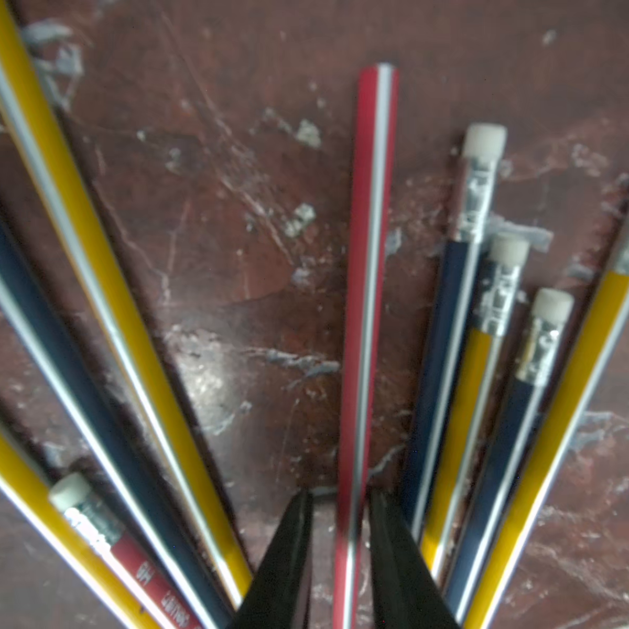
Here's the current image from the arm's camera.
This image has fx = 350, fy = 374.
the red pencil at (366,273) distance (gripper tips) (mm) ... 63
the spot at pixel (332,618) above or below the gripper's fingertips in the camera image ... below
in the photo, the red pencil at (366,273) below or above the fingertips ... above
